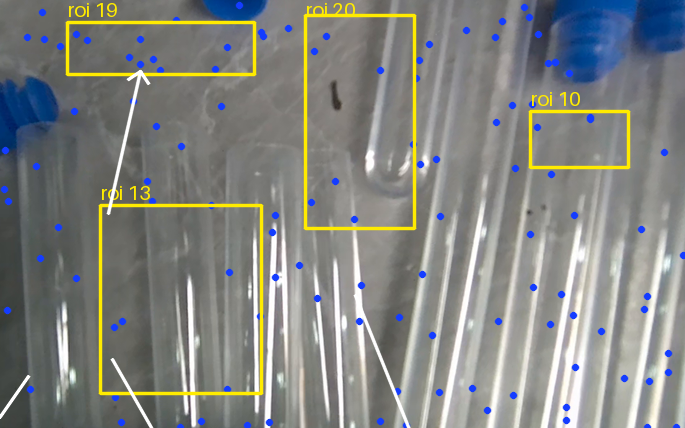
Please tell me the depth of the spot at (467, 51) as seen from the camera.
About 12.2 cm.

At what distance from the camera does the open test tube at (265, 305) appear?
About 11.3 cm.

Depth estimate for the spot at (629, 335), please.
About 11.7 cm.

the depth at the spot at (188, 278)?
About 11.3 cm.

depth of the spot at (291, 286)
About 11.4 cm.

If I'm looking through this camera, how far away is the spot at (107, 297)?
About 11.1 cm.

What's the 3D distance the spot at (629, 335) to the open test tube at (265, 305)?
About 8.1 cm.

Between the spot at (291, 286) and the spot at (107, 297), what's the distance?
About 4.5 cm.

